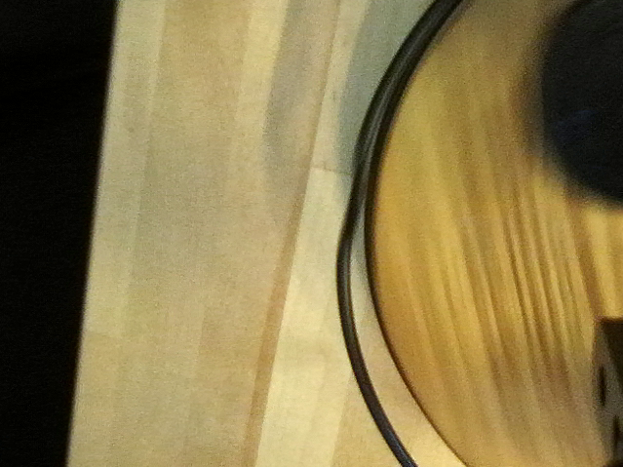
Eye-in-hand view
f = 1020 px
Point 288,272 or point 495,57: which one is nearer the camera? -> point 495,57
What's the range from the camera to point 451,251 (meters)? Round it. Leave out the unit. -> 0.32
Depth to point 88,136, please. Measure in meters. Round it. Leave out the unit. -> 0.69
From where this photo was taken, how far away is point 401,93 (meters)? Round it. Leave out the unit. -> 0.30
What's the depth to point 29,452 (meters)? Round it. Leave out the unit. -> 0.72
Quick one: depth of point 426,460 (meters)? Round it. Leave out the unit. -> 0.37
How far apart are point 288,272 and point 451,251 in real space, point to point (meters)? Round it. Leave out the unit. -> 0.07
